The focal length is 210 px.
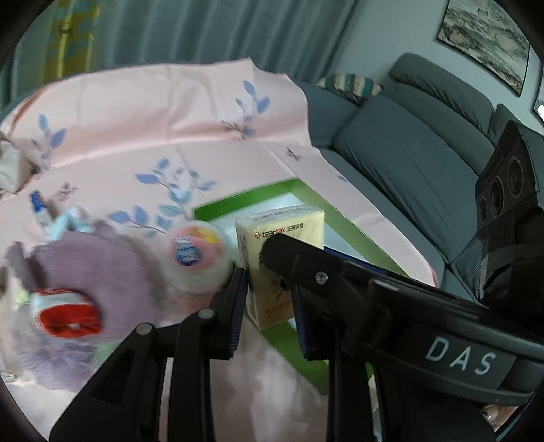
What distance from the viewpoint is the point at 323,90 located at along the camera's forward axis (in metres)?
0.78

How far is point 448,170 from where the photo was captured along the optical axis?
1.760 ft

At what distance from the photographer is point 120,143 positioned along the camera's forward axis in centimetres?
38.6

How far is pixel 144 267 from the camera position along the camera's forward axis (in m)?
0.17

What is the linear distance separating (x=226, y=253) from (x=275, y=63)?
1.21 meters

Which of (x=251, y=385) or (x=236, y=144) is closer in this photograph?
(x=251, y=385)

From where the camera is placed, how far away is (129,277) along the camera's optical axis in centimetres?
15.3

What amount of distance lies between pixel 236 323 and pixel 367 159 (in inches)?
30.00

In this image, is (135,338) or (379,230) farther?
(379,230)

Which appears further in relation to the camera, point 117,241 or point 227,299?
point 117,241

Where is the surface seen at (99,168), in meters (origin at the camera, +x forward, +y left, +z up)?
(0.320, 0.370, 0.115)

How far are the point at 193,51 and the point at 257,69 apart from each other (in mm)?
449

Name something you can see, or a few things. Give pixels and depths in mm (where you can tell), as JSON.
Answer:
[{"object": "grey sofa", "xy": [408, 146], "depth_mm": 613}, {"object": "round clear tub", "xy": [197, 253]}, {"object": "pink tablecloth", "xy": [170, 119], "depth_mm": 441}, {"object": "purple knitted cloth", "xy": [88, 258]}, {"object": "green-rimmed box", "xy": [251, 201], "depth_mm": 306}, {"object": "tissue pack", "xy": [307, 226], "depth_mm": 116}]

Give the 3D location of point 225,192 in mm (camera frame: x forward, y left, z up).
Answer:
(370, 86, 54)

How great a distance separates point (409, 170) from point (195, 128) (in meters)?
0.70

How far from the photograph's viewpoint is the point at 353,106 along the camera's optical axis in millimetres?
844

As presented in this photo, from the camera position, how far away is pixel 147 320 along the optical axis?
153 mm

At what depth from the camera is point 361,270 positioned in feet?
0.20
